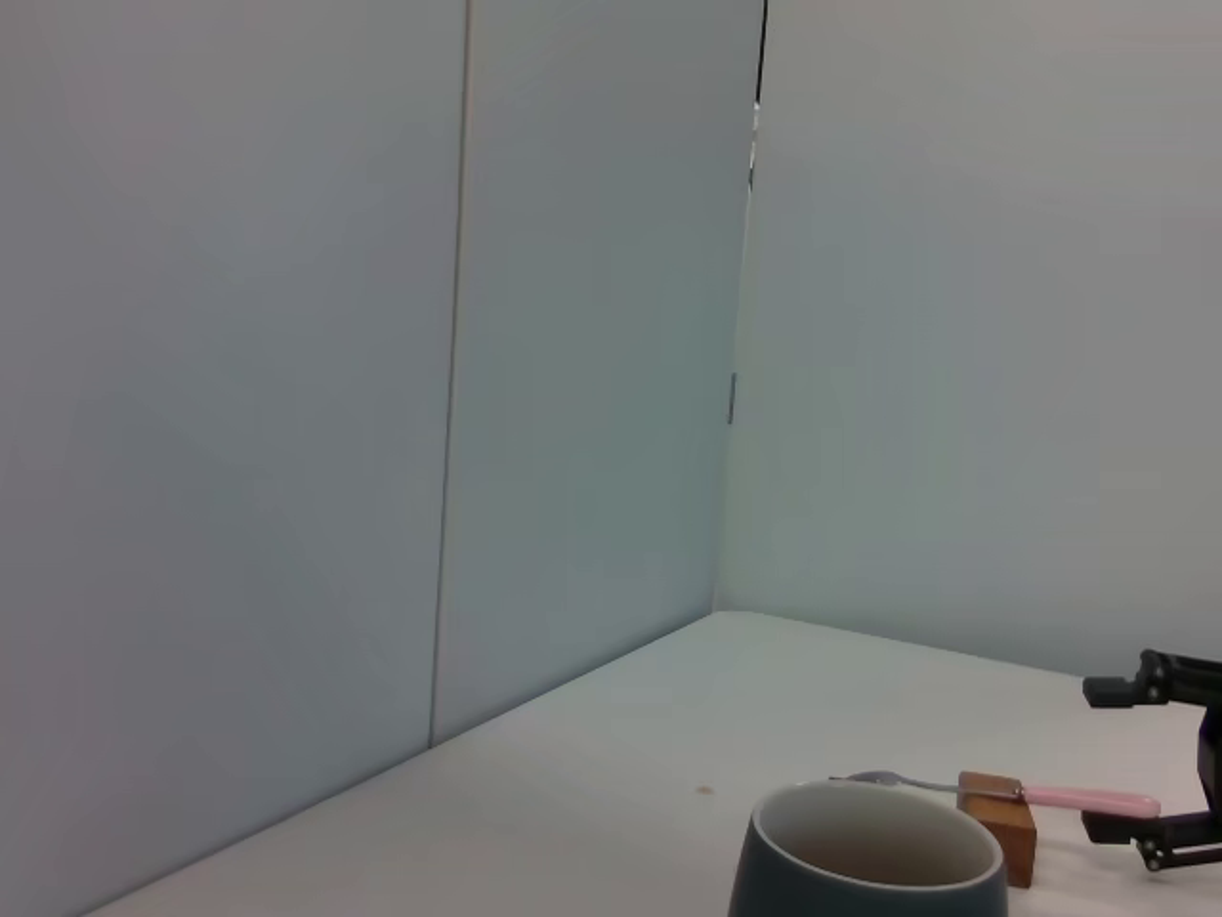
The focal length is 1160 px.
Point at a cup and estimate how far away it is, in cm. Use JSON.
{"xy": [833, 849], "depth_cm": 40.7}
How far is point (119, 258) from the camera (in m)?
0.438
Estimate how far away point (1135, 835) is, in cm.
55.9
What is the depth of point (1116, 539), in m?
0.893
